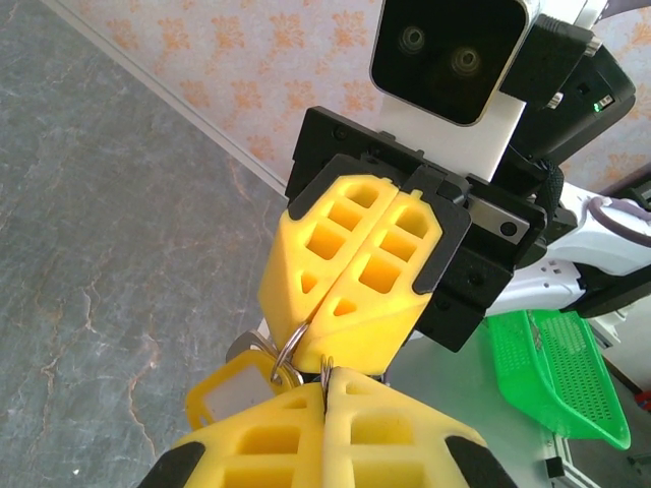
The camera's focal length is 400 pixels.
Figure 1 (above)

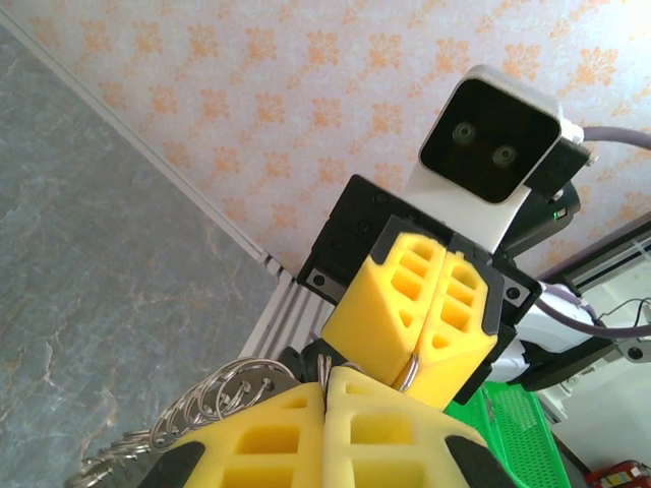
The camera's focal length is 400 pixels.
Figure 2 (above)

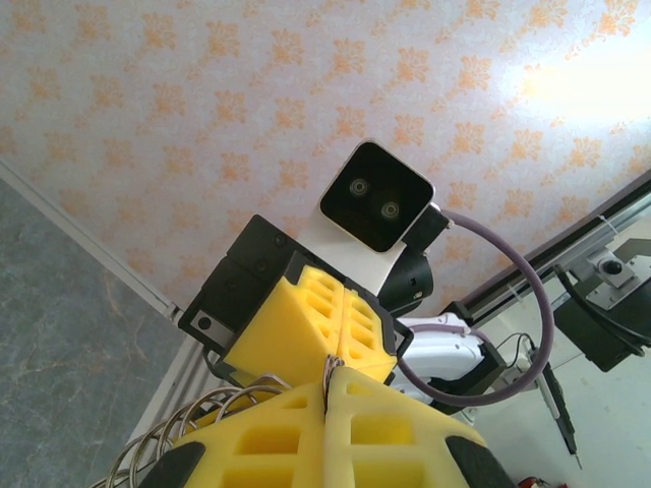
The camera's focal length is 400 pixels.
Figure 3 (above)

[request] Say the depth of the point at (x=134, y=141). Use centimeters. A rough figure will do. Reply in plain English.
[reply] The camera is separated from the point at (x=134, y=141) by 64 cm.
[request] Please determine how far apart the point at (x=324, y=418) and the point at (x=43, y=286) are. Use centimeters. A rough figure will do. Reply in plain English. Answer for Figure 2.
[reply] Between the point at (x=324, y=418) and the point at (x=43, y=286), the distance is 41 cm.
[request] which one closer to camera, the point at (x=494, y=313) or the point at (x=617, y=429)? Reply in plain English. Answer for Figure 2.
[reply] Depth-wise, of the point at (x=494, y=313) and the point at (x=617, y=429), the nearer is the point at (x=494, y=313).
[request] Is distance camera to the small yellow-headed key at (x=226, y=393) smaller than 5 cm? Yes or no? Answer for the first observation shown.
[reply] no
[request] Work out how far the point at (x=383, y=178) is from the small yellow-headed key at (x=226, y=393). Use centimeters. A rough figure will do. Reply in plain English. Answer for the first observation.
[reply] Straight-line distance, the point at (x=383, y=178) to the small yellow-headed key at (x=226, y=393): 8 cm.
